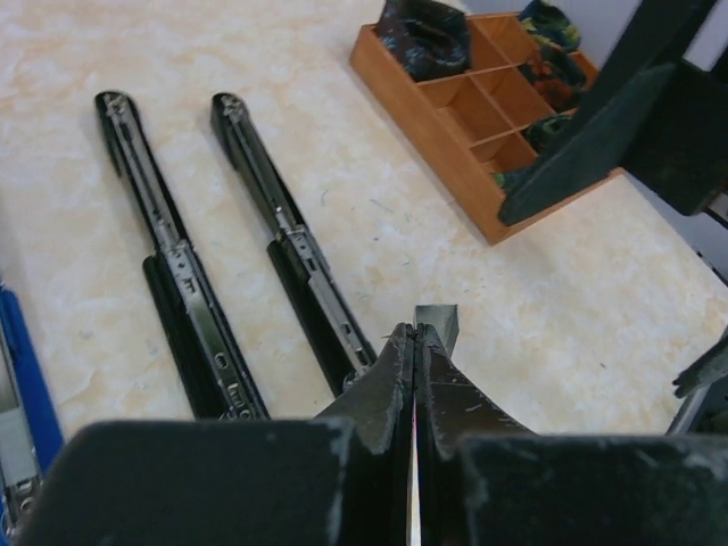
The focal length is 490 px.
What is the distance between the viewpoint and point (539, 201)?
18.2 cm

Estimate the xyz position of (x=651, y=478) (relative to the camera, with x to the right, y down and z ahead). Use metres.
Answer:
(0.018, 0.013, 0.030)

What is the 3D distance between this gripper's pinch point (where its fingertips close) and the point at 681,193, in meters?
0.133

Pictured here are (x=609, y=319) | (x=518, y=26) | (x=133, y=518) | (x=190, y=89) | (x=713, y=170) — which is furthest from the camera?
(x=518, y=26)

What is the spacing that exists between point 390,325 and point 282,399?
10.5 centimetres

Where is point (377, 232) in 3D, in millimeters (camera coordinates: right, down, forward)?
(13, -36, 440)

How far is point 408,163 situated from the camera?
50.0 cm

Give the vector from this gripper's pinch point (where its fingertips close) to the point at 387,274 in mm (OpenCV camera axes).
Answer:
(5, -18, 273)

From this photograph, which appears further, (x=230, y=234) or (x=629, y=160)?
(x=230, y=234)

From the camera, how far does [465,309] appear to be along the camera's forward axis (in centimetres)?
43.1

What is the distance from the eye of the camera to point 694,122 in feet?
0.578

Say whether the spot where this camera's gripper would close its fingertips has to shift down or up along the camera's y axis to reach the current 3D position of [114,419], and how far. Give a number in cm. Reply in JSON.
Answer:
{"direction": "down", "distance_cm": 6.6}

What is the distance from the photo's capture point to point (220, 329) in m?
0.322

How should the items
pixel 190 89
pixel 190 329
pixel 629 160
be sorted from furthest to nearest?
pixel 190 89 → pixel 190 329 → pixel 629 160

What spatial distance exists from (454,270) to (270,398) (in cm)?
20.3

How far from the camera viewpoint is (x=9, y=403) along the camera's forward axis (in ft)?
0.880

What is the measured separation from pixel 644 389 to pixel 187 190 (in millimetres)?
454

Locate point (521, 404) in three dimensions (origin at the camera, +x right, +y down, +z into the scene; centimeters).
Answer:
(13.3, 11.0, 40.1)

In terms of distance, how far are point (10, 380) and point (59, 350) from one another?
0.039m

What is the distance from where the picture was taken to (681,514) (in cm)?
2.8

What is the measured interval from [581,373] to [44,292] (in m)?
0.425

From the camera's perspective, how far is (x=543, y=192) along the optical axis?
179 millimetres

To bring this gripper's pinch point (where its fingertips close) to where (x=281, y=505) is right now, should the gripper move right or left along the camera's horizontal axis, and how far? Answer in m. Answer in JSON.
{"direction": "left", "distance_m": 0.021}

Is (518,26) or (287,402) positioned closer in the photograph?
(287,402)

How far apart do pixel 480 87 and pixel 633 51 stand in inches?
15.29

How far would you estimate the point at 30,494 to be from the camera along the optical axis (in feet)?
0.822

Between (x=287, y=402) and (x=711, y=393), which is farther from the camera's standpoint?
(x=711, y=393)
